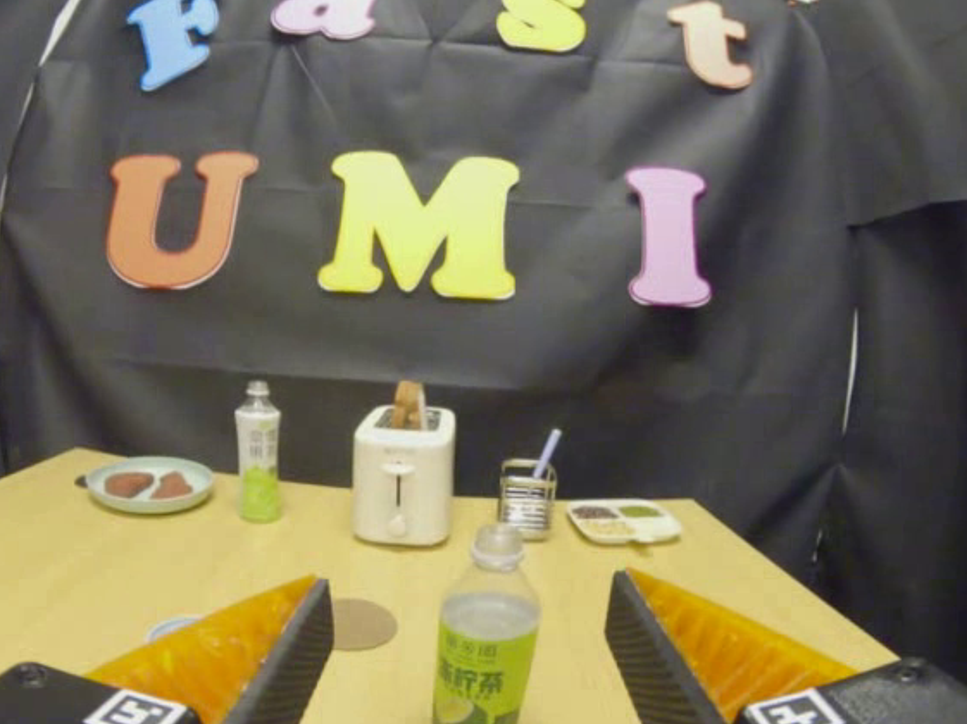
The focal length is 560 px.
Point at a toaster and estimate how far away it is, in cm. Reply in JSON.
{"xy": [402, 459], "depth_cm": 64.8}
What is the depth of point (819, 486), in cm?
95.8
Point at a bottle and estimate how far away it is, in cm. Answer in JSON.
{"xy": [486, 614], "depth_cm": 26.6}
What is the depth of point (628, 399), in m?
0.960
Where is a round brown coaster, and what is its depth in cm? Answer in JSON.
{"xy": [364, 623], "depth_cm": 44.9}
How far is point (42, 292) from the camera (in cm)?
84.9
